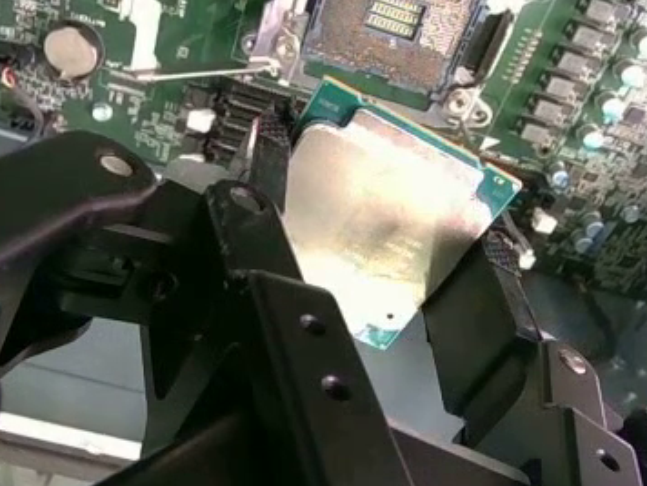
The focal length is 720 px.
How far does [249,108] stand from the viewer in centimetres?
28.8

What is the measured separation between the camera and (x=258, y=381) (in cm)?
8.2

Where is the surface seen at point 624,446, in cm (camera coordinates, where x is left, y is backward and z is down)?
(-4.1, -9.8, 2.8)

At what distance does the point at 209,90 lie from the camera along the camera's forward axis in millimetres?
286

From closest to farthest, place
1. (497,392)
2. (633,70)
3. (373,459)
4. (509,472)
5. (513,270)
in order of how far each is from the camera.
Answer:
(373,459), (509,472), (497,392), (513,270), (633,70)

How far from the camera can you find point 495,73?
279 mm

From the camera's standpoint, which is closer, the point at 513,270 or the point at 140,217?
the point at 140,217

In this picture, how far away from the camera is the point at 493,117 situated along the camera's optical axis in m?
0.290

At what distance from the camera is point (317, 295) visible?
0.095 m

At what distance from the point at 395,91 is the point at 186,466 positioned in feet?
0.760

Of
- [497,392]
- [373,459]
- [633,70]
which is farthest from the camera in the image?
[633,70]

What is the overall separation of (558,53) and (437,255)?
0.155 m

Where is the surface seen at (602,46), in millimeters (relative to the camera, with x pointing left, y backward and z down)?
(-106, -272, -74)

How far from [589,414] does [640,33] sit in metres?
0.204

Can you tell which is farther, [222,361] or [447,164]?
[447,164]

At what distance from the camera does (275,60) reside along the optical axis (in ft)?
0.899

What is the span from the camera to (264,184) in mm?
127

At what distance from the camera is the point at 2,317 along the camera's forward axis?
0.286ft

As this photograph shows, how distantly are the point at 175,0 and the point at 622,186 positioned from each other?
7.82 inches

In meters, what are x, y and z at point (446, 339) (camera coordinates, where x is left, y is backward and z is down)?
(-0.025, -0.149, 0.020)

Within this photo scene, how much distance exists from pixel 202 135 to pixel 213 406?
20.9 cm

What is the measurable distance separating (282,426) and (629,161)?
0.876 feet

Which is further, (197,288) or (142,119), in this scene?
(142,119)
